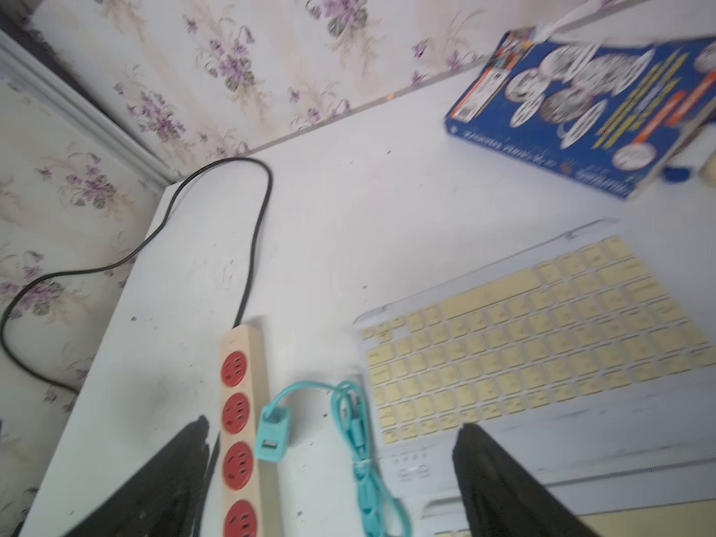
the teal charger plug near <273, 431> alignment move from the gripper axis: Left by 4.9 centimetres and down by 16.1 centimetres.
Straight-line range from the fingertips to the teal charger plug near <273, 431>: 20.7 centimetres.
